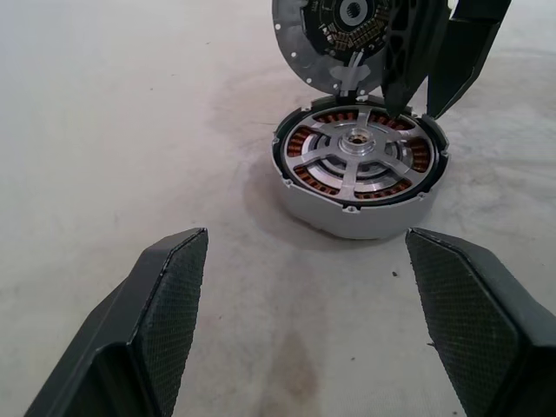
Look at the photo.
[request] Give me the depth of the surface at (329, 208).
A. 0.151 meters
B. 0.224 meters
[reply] A.
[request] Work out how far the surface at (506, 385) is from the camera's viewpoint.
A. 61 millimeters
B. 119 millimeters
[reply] A.
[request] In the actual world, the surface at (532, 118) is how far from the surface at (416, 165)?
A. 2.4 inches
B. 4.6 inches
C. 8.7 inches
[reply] B.
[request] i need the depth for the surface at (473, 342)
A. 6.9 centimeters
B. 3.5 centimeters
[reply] A.
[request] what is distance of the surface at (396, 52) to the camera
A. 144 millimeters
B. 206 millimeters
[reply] A.
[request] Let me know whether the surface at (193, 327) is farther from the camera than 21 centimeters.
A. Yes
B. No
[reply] B.
